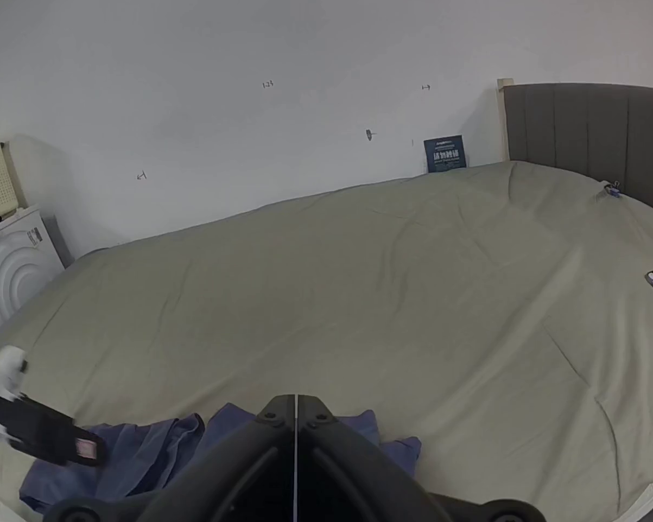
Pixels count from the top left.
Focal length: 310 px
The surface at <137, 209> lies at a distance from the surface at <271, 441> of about 1455 millimetres.
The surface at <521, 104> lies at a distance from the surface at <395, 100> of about 492 millimetres.
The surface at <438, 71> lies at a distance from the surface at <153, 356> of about 1330 millimetres.
